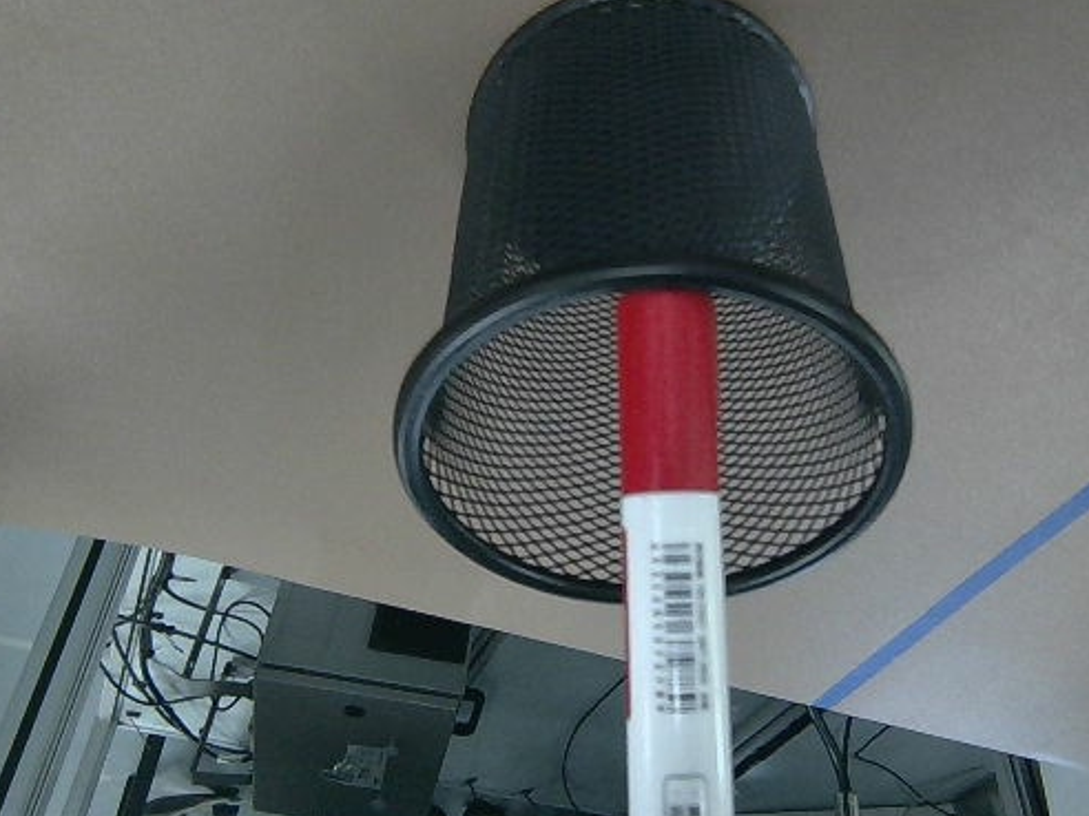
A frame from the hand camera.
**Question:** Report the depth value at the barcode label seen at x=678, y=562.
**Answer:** roughly 14.5 cm

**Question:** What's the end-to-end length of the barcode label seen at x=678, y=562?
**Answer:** roughly 2.3 cm

